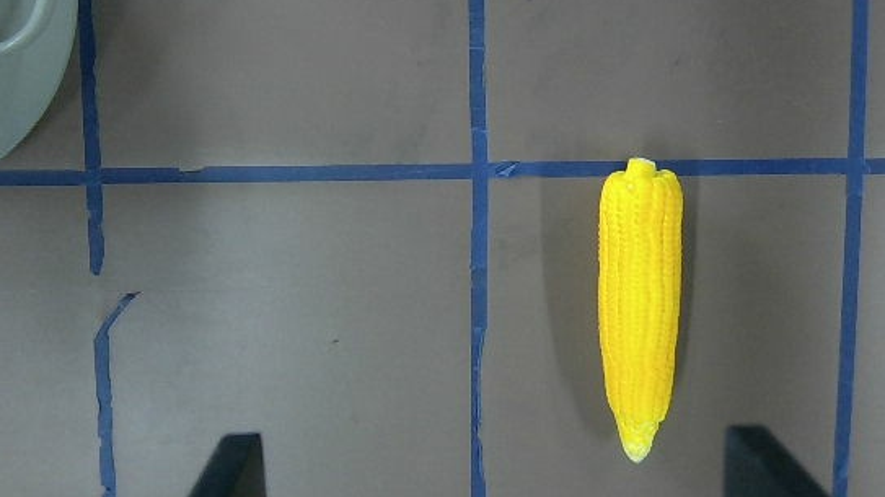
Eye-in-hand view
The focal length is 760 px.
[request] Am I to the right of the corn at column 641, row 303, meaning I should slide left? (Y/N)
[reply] N
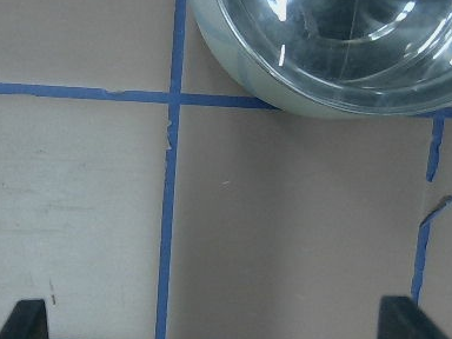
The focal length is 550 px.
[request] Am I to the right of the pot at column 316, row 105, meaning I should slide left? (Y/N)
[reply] N
